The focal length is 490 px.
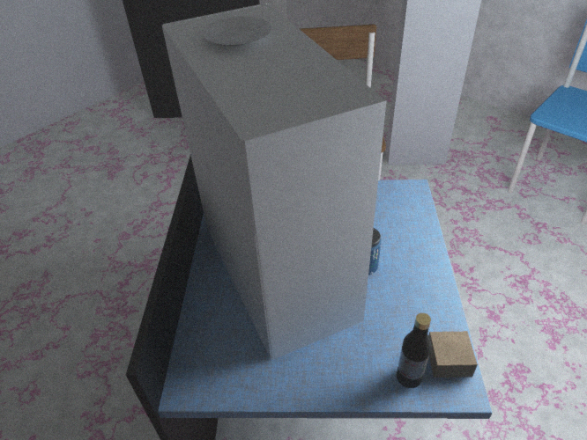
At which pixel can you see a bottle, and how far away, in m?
(414, 353), 1.034 m

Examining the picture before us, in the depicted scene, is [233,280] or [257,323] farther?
[233,280]

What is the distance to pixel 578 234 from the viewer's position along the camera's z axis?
239.0 cm

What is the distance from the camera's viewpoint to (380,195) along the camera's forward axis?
1.625 m

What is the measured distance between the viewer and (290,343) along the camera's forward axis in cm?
118.3

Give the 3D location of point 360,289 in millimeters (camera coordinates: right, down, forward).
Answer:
(160, 167, 1168)

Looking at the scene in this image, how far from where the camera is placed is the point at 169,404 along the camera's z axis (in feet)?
3.685

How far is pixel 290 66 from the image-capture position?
93.5cm

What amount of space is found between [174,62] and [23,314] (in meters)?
1.610

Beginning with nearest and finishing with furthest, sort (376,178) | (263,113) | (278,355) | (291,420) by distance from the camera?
(263,113)
(376,178)
(278,355)
(291,420)

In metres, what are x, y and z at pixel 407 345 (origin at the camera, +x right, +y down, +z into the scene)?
(0.242, 0.267, 1.041)

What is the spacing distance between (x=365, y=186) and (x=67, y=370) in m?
1.597

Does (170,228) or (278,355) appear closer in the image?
(278,355)

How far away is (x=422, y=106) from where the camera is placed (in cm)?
257.5

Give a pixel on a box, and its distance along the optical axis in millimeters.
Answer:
[451, 355], 1126 millimeters

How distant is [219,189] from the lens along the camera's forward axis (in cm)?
110.2

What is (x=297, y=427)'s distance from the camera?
5.756ft

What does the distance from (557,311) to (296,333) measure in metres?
1.434

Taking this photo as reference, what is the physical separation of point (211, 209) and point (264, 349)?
0.390m
